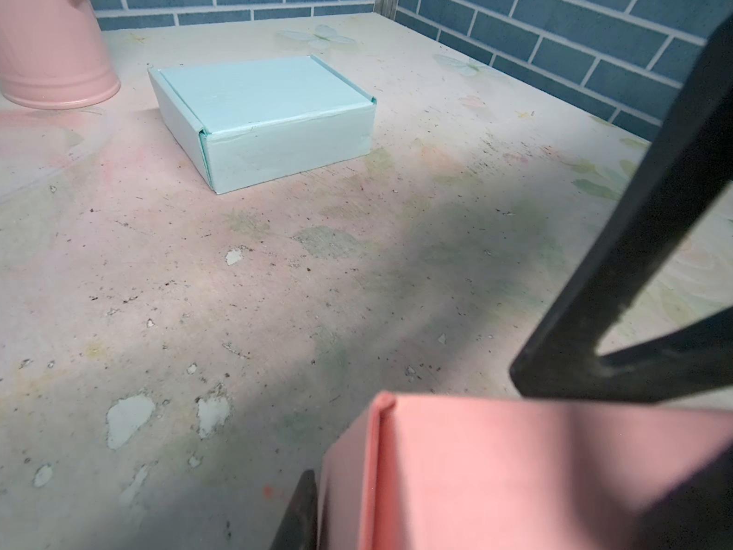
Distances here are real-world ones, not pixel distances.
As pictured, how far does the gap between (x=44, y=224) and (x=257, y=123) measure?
0.148 meters

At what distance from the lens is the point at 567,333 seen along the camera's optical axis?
65mm

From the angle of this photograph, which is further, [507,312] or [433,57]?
[433,57]

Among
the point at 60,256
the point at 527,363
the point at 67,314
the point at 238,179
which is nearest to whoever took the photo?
the point at 527,363

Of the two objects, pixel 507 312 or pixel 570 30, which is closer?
pixel 507 312

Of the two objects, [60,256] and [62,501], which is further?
[60,256]

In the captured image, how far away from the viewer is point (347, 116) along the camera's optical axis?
0.881ft

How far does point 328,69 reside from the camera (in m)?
0.309

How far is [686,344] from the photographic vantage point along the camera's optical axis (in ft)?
0.216

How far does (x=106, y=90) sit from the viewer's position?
0.930 feet

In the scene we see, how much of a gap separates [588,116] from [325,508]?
0.582m

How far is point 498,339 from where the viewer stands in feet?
0.642

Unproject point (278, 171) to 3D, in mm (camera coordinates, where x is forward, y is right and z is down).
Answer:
(254, -72, -77)

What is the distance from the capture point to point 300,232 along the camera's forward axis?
0.222 meters

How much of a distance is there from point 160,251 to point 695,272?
1.357 feet

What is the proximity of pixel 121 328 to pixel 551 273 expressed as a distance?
284 millimetres

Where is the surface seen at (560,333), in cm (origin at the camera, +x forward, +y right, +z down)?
(6.6, 3.9, 1.1)

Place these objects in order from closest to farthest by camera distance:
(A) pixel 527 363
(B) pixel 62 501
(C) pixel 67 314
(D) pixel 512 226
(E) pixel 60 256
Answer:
(A) pixel 527 363 < (B) pixel 62 501 < (C) pixel 67 314 < (E) pixel 60 256 < (D) pixel 512 226

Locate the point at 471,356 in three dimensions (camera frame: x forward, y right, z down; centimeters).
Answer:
(18.4, 6.0, 4.5)

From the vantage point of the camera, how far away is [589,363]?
0.216 ft

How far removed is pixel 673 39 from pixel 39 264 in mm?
713

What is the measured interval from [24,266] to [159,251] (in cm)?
7.0

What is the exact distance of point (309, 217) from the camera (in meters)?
0.233
